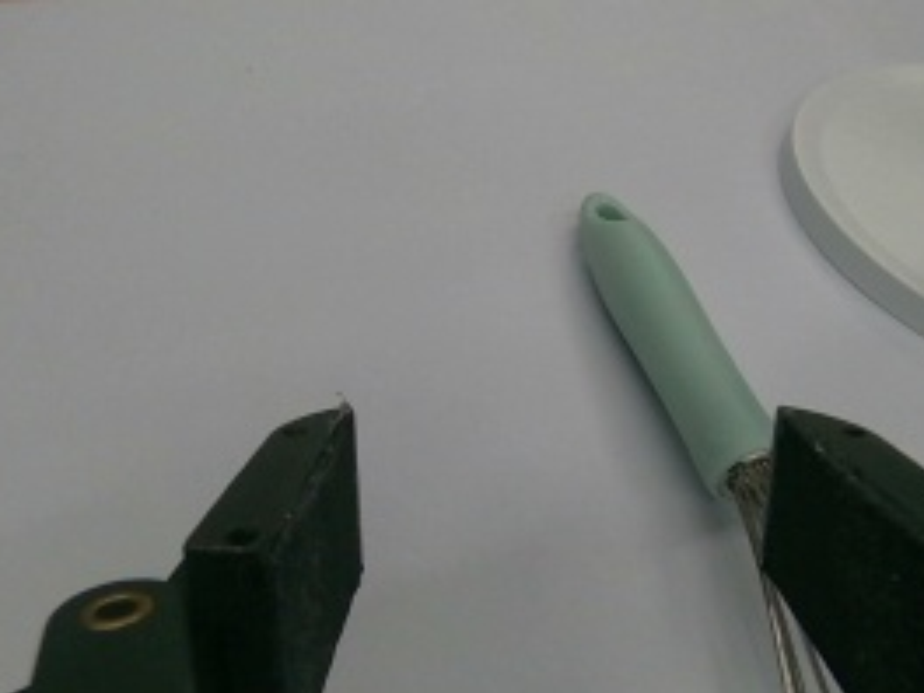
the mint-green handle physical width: 2.1 centimetres
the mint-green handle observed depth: 18.4 centimetres
